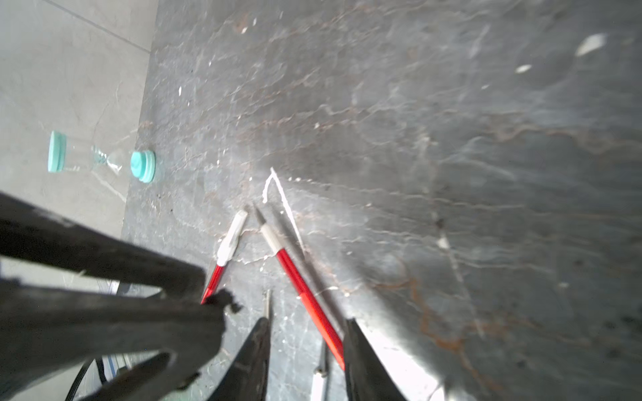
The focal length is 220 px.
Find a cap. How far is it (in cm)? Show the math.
Pixel: (143, 159)
Endpoints: (142, 151), (142, 181)
Size in the image = 181 − 151 = 30 px
Actual size ≈ 3.9 cm
Distance = focal length × actual size / size in the image = 220 × 3.9 / 30 = 28.6 cm
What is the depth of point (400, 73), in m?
0.112
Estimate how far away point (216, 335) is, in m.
0.071
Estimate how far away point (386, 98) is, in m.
0.116
